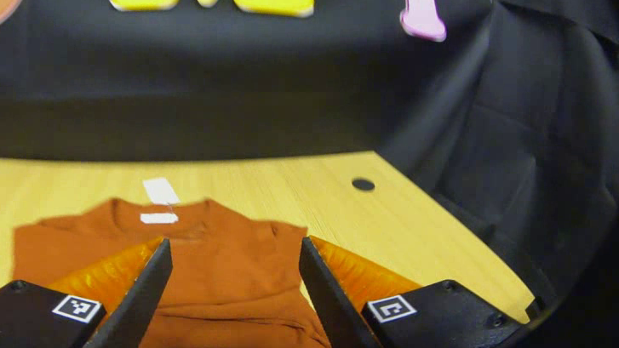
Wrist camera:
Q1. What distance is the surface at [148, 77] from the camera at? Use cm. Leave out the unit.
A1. 36.9

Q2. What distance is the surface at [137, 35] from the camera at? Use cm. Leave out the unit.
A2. 31.6

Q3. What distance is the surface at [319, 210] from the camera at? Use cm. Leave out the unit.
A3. 50.0

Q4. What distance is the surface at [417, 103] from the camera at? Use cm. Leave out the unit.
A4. 68.1

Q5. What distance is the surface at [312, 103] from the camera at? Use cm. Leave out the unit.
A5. 54.5

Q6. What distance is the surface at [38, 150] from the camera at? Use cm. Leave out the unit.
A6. 35.6

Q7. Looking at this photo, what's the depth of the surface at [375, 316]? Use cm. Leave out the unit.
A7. 7.6

